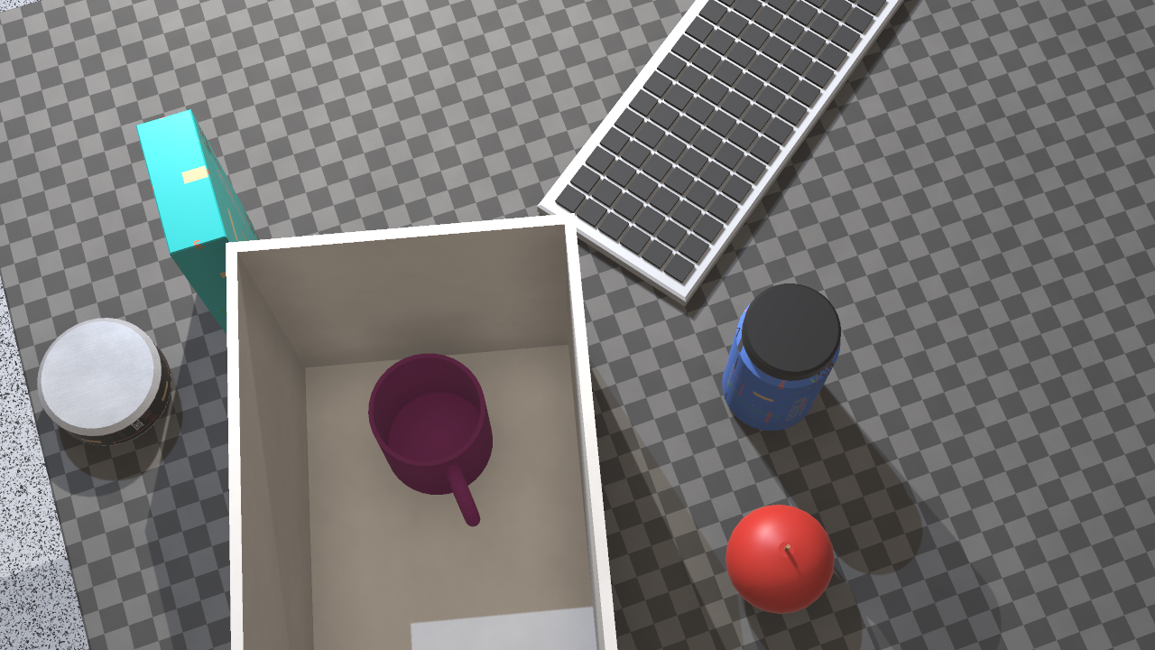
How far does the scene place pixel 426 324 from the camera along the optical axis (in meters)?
0.981

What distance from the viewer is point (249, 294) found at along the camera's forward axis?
0.863m

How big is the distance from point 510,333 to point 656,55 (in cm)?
25.5

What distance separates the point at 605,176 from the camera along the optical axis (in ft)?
3.540

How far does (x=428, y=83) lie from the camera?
112.1cm

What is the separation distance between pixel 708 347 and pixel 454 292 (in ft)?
0.699

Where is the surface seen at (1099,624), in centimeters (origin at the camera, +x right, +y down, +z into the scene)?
(34.9, 20.0, 98.4)

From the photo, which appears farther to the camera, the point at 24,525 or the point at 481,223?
the point at 24,525

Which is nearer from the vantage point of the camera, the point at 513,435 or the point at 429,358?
the point at 429,358

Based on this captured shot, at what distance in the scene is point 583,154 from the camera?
1.085 metres

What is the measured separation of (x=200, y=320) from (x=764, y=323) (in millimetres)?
412

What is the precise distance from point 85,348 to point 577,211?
1.173ft

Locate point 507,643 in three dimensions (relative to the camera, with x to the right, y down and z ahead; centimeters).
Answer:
(-4.7, 21.2, 97.9)

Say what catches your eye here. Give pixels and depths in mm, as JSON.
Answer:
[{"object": "jar", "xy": [780, 357], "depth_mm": 912}, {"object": "mug", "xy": [433, 426], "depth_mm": 1024}]

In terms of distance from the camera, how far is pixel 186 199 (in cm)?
88.7

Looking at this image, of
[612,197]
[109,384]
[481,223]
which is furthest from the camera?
[612,197]

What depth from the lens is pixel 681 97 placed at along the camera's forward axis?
109.7 cm

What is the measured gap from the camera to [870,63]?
1.125m
